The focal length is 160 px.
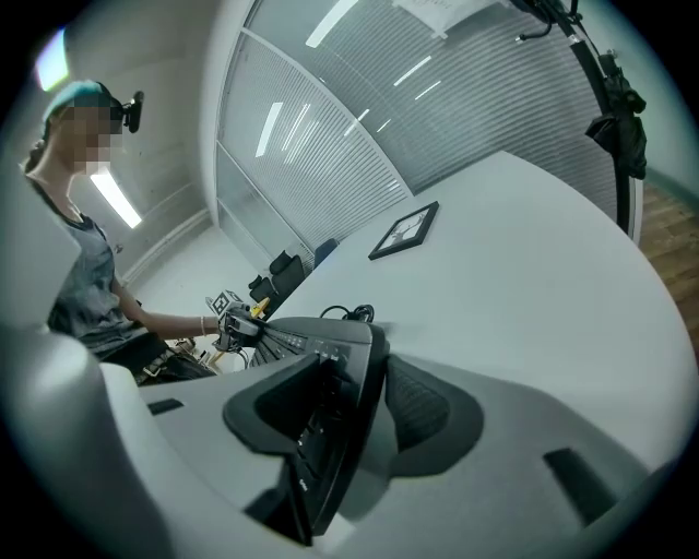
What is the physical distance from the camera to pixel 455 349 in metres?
0.11

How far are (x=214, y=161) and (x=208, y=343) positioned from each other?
118.67 inches

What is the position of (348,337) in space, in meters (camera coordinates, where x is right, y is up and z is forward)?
(-0.002, -0.040, 0.099)

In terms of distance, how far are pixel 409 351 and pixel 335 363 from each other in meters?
0.08

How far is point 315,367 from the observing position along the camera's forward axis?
3.58 inches

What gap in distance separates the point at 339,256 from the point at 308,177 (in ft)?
2.10

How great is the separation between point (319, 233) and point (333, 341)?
1.30m

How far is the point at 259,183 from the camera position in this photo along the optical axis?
1274 millimetres

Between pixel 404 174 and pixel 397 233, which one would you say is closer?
pixel 397 233

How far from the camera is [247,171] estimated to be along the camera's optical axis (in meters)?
1.24

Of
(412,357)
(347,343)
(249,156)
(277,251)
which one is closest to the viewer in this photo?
(347,343)

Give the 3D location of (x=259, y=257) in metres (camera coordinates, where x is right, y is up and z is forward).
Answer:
(-1.571, 0.286, 2.570)

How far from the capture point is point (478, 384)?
0.08 meters

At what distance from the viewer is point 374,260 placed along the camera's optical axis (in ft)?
1.35

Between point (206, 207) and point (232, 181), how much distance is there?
1.80 meters

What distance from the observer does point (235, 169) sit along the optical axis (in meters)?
1.31

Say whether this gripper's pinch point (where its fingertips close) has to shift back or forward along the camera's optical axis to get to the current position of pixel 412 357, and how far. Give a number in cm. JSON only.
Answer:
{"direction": "forward", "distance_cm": 2.8}

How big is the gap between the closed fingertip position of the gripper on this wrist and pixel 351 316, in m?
0.11

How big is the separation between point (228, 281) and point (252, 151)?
2779mm

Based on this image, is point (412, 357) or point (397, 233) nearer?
point (412, 357)

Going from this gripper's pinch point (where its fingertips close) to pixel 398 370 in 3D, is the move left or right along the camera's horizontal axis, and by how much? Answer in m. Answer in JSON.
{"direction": "right", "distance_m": 0.031}

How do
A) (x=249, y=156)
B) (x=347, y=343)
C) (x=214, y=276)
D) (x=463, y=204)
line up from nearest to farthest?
(x=347, y=343)
(x=463, y=204)
(x=249, y=156)
(x=214, y=276)

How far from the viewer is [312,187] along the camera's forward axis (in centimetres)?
102.2

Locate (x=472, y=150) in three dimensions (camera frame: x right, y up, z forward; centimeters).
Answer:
(48.1, 49.4, 47.1)

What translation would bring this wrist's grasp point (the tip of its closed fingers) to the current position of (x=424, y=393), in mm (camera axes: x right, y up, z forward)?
(38, 2, -49)

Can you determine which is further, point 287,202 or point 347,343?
point 287,202

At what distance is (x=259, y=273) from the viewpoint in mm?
3256
